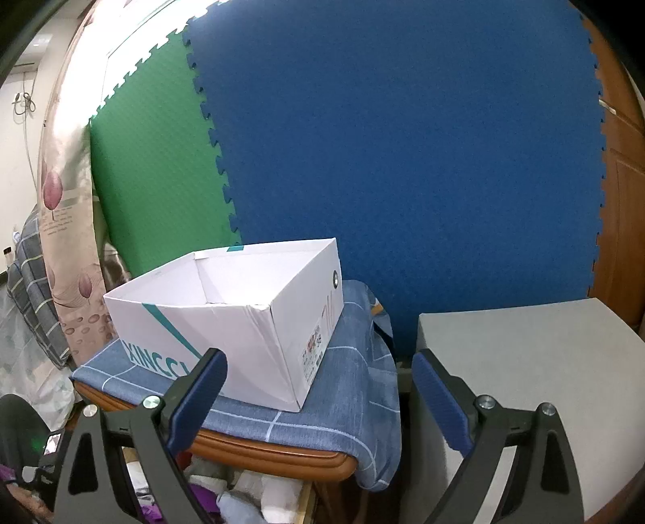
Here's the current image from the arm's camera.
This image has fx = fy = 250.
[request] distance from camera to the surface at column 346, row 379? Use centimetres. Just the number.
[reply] 24.5
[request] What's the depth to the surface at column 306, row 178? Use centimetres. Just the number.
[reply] 48.4
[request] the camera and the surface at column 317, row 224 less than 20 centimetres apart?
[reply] no
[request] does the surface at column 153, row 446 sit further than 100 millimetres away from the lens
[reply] no
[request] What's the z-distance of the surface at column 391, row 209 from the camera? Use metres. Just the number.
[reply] 0.468
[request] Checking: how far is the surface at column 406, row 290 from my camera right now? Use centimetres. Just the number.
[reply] 52.3
